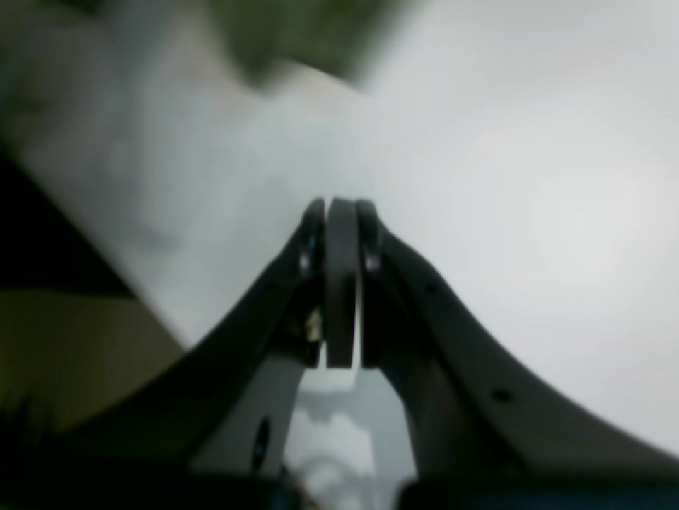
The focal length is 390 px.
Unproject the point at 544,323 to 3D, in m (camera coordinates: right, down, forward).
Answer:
(0.120, 0.040, 0.223)

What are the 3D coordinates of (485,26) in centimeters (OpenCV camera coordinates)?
(9.2, -14.4, 24.1)

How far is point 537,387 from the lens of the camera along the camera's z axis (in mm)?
58

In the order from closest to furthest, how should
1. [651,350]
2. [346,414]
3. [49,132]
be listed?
1. [651,350]
2. [346,414]
3. [49,132]

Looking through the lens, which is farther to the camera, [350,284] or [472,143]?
[472,143]

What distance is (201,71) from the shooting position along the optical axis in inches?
13.82

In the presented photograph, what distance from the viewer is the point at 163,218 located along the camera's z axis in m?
0.370

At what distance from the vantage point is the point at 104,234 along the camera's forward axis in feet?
1.346

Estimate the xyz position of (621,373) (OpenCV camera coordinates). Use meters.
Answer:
(0.154, 0.065, 0.206)

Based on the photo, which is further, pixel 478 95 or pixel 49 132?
pixel 49 132

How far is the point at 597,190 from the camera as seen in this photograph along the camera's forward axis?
21.3 cm

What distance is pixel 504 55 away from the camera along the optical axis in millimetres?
236

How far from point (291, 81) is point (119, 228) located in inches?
9.20

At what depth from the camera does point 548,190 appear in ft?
0.736

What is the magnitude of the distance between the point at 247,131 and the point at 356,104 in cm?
9.9

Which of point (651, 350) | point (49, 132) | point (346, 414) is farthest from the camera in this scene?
point (49, 132)

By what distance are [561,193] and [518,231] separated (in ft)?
0.105

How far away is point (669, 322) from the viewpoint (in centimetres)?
19.6

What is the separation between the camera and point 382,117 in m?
0.271

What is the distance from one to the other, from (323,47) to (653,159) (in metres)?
0.227

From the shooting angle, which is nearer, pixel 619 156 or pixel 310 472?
pixel 619 156

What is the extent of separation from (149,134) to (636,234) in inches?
15.79

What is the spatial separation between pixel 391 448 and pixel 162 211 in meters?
0.287
